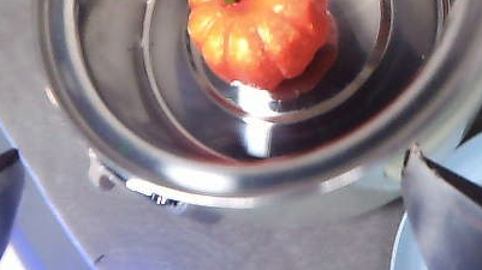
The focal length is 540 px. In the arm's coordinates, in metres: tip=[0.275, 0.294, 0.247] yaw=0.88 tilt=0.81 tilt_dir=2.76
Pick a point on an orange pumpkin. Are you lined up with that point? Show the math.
Orange pumpkin: pixel (257, 17)
Where the gripper would land, going straight down: (323, 236)
Offset right in the picture ≈ -0.014 m
Offset up in the picture ≈ 0.100 m
Picture right, in the arm's axes = (cos(yaw), sin(yaw)) = (cos(0.88), sin(0.88)) = (0.637, 0.771)
Picture up, in the arm's axes = (-sin(yaw), cos(yaw)) = (-0.771, 0.637)
Move = offset right × picture right + offset up × picture up = -0.014 × (0.637, 0.771) + 0.100 × (-0.771, 0.637) = (-0.086, 0.053) m
Goal = tip + move = (0.275, 0.294) + (-0.086, 0.053) = (0.189, 0.347) m
Length of the move = √((-0.086)² + 0.053²) = 0.101 m
Lined up (within 0.02 m)? 0.101 ≥ 0.02, so no
